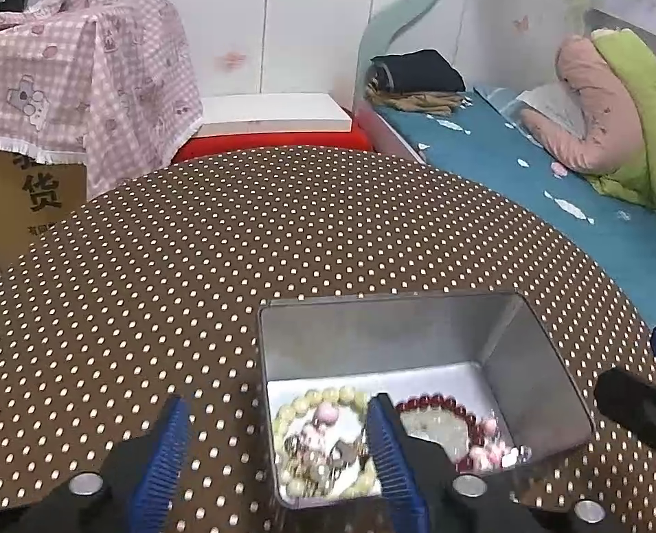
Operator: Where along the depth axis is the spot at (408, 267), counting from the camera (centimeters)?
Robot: 33.3 centimeters.
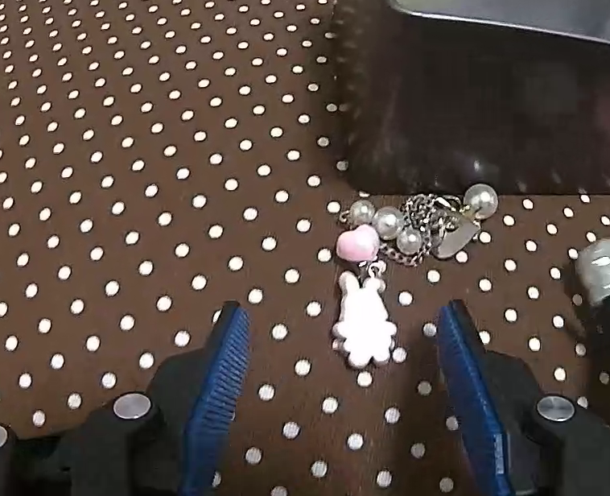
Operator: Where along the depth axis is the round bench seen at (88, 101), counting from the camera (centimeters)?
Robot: 17.3 centimeters.
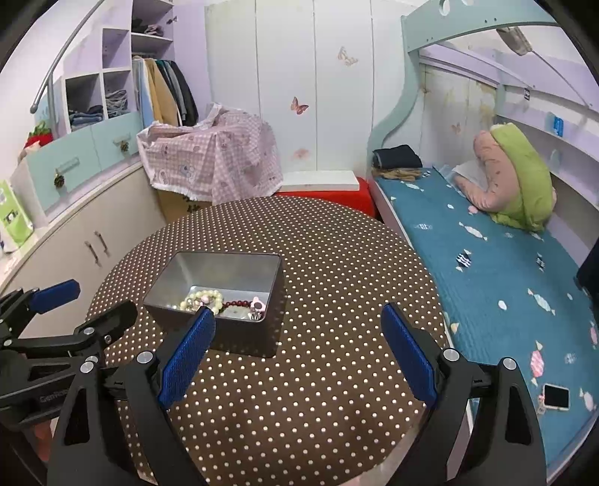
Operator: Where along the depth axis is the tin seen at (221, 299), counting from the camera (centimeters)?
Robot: 28.4 centimeters.
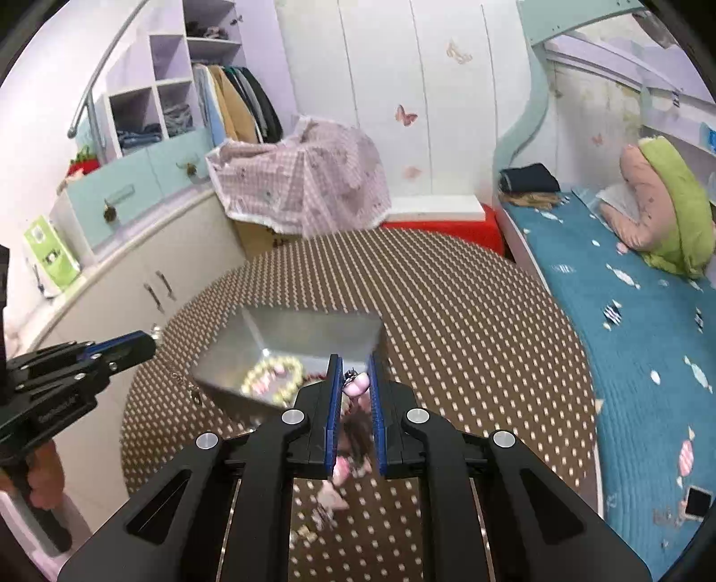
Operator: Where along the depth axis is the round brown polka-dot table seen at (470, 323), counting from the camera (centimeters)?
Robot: 28.4 centimeters.
